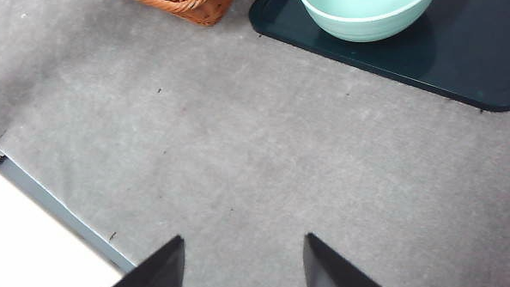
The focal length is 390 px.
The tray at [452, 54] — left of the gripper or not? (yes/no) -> No
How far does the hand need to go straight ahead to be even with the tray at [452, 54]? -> Something like 22.8 cm.
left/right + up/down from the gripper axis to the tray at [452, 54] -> Move the gripper 17.4 cm right and 3.2 cm up.
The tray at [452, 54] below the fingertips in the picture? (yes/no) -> No.
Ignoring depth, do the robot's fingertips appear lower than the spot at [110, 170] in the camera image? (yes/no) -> Yes.
